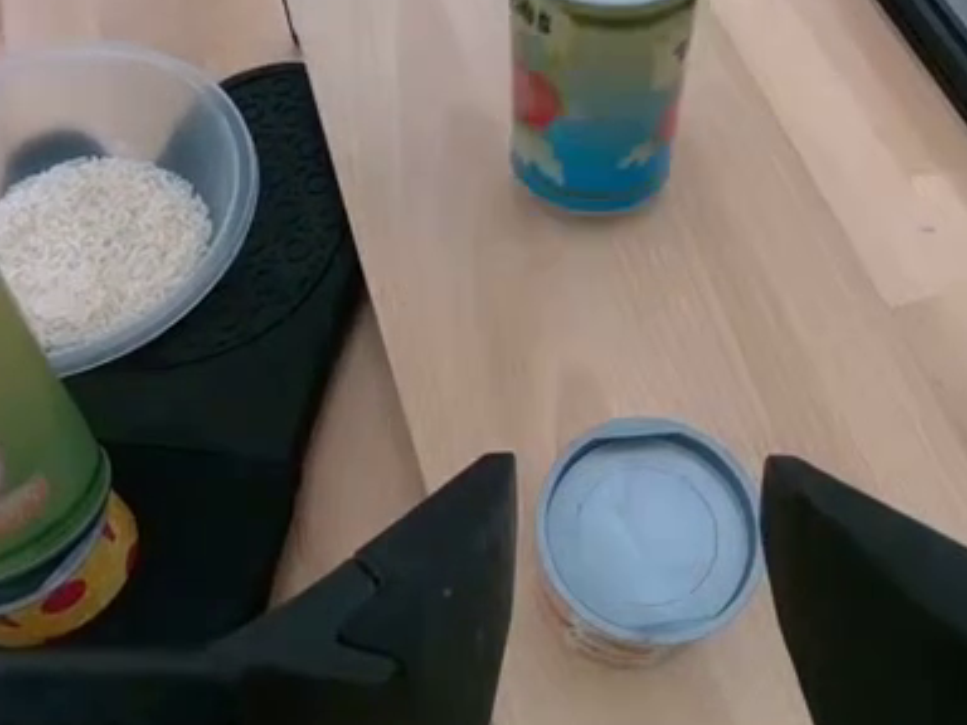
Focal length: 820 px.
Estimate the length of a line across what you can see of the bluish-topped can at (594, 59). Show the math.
Real size ≈ 6.1 cm
Edge pixels: (511, 44), (680, 76)
Size in the image = √((680 − 511)² + (76 − 44)²) = 172 px
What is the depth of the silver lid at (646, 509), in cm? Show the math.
Real size ≈ 6.2 cm
Edge pixels: (639, 420), (658, 643)
Size in the image = √((658 − 639)² + (643 − 420)²) = 224 px
Depth = focal length × real size ÷ size in the image = 820 × 6.2 ÷ 224 = 22.7 cm
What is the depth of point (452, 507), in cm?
8.7
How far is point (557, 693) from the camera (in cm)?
25.9
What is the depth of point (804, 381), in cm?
31.6
